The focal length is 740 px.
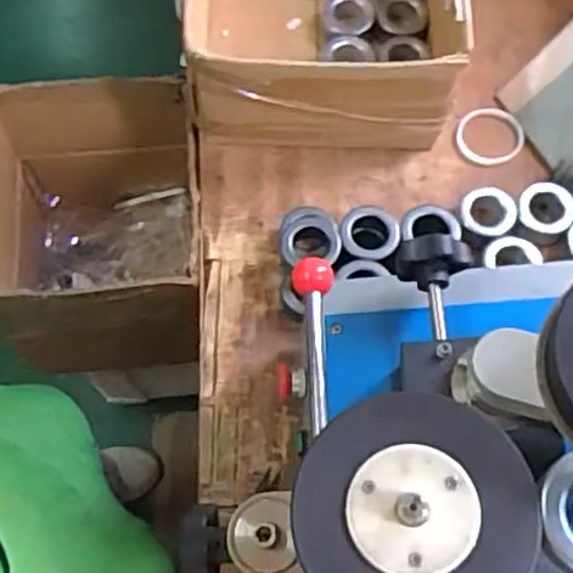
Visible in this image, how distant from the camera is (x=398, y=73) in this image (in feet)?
2.679

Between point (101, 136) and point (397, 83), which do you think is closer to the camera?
point (397, 83)

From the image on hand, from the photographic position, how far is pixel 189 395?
4.755 ft

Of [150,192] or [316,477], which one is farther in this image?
[150,192]

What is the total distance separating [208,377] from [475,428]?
0.493 metres

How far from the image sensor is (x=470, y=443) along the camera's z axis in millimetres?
408

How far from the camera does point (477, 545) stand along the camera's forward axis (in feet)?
1.272

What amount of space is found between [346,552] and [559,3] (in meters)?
0.941

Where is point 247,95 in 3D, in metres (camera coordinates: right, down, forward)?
(-0.044, -0.216, 0.848)

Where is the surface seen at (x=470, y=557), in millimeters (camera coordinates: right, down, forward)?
(96, 142, 385)

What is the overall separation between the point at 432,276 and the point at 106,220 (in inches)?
29.37

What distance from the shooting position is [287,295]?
0.888 m

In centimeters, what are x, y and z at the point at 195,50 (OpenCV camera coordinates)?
(-9.9, -25.5, 81.1)

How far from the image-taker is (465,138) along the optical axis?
988 millimetres

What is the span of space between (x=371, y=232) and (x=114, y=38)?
120.0 centimetres

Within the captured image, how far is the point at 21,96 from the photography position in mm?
1008

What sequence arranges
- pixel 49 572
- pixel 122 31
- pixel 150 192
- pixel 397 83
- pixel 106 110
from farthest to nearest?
pixel 122 31 → pixel 150 192 → pixel 106 110 → pixel 397 83 → pixel 49 572

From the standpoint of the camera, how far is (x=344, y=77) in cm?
81.7

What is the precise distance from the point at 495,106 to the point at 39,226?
2.380 ft

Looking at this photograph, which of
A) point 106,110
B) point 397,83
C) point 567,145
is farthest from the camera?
point 106,110

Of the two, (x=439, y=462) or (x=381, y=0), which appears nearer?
(x=439, y=462)

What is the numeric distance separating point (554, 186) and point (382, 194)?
0.209 metres

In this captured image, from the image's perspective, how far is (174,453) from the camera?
4.650ft
